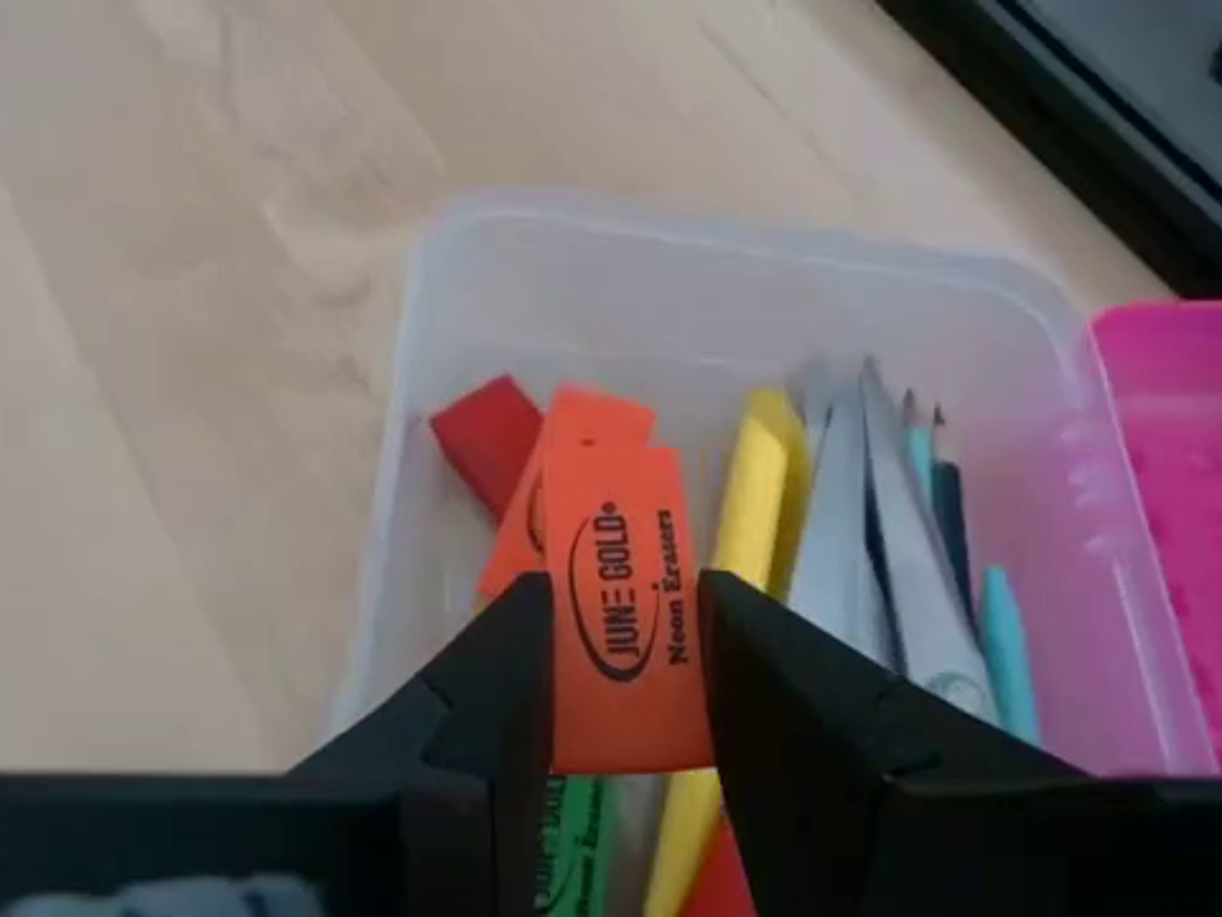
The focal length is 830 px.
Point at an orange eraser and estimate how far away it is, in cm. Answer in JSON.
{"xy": [630, 699], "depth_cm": 9.9}
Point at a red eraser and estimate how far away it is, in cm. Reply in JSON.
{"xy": [490, 424], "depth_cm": 16.2}
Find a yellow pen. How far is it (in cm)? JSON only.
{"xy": [767, 492], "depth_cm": 16.0}
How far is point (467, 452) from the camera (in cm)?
15.9
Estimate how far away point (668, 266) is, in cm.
19.1
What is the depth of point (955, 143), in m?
0.236
